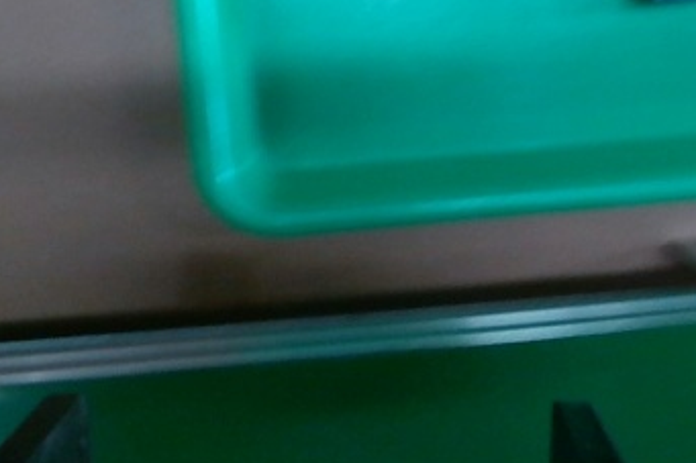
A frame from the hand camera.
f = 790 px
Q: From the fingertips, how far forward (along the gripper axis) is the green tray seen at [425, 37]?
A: 6.1 inches
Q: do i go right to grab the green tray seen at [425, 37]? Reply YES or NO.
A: YES
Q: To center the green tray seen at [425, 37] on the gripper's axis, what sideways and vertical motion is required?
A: 1.2 inches right and 3.1 inches up
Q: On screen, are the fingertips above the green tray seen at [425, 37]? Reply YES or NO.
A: NO
